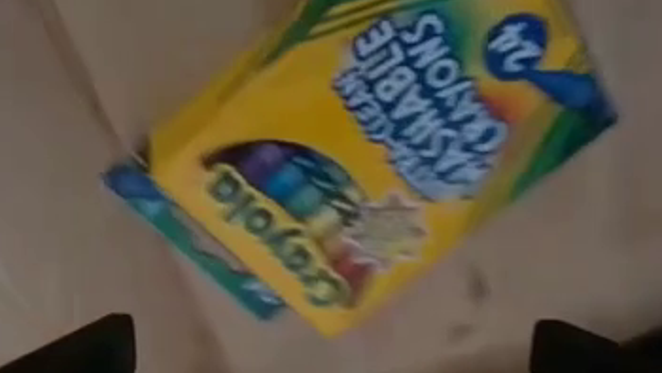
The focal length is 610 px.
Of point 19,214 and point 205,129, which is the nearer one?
point 205,129

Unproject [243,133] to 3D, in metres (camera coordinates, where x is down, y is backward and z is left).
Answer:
(-0.012, -0.137, 0.020)

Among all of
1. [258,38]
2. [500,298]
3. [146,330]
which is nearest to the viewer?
[258,38]

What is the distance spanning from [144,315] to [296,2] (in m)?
0.098

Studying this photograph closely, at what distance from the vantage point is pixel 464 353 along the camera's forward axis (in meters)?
0.215

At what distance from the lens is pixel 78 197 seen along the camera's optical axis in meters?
0.158

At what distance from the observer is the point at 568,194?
199 millimetres

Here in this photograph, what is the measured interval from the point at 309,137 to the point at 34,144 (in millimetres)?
70

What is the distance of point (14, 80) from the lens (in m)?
0.144

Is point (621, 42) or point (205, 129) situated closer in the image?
point (205, 129)

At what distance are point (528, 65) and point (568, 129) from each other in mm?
22

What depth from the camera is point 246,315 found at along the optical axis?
186mm

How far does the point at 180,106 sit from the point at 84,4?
0.032m

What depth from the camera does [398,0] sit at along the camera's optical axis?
136 mm

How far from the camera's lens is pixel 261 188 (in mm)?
142

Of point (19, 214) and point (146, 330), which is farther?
point (146, 330)

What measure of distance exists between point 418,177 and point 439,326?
2.94 inches

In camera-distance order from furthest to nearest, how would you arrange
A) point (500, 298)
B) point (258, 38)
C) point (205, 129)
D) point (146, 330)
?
point (500, 298), point (146, 330), point (258, 38), point (205, 129)

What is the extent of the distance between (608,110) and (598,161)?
0.041 meters

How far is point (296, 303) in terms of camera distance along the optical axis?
0.155m

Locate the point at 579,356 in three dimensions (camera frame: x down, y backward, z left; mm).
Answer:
(26, -92, -37)

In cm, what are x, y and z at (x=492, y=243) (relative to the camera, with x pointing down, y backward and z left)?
(1.8, -19.9, -5.1)

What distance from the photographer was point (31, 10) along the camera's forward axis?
13.9 cm
